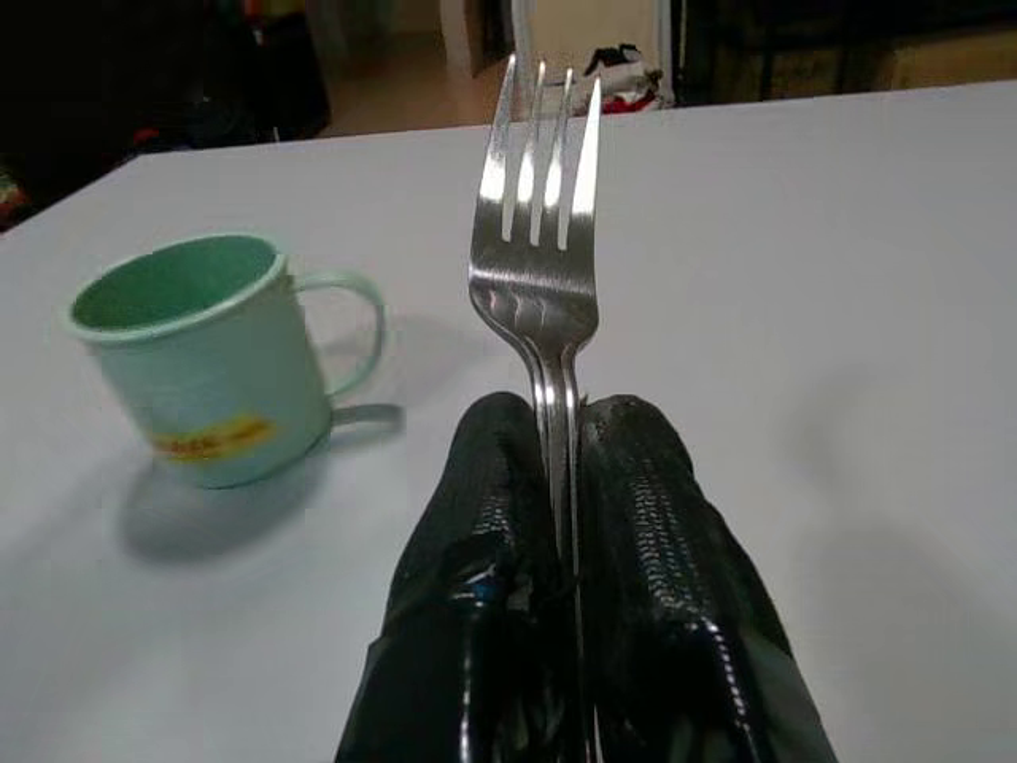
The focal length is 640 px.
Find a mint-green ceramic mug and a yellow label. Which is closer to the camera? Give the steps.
Mint-green ceramic mug: at (193, 326), depth: about 21.9 cm
Yellow label: at (220, 441), depth: about 24.6 cm
Depths: 21.9 < 24.6
Answer: mint-green ceramic mug
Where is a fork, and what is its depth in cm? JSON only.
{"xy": [531, 274], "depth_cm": 12.7}
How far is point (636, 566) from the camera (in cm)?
6.3
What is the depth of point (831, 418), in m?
0.247
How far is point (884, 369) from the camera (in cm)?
26.5
